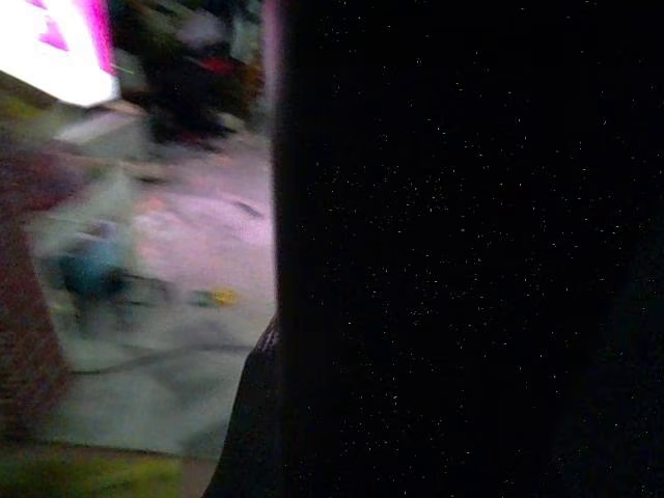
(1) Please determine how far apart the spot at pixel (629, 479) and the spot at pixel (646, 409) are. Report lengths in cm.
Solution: Around 1.1 cm.
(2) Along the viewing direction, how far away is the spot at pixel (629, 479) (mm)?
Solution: Around 61 mm.
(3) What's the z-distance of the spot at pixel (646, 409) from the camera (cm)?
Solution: Around 5.9 cm.
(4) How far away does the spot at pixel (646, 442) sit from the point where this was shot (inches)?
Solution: Around 2.4 in.
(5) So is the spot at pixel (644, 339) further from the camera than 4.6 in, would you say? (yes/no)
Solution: No.
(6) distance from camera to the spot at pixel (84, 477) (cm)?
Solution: Around 82.6 cm.
